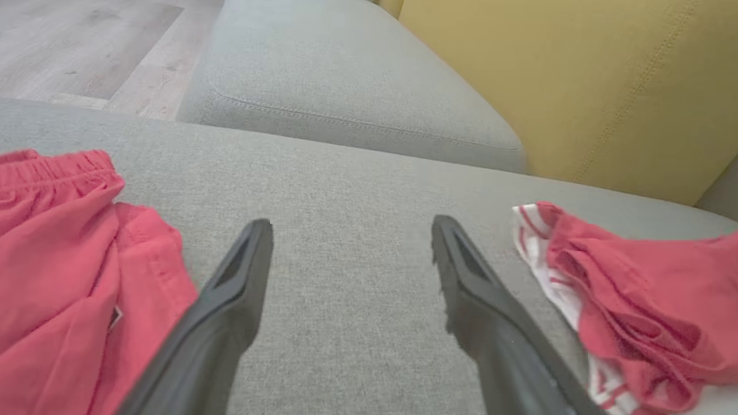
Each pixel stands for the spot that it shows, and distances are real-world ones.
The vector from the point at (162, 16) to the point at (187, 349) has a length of 2.19 m.
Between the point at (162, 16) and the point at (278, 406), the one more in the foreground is the point at (278, 406).
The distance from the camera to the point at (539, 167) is 0.73 m.
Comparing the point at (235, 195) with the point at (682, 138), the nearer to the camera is the point at (235, 195).
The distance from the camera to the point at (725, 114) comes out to 0.62 m.
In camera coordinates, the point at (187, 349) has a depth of 0.07 m.
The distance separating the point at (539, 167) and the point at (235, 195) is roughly 0.60 m.
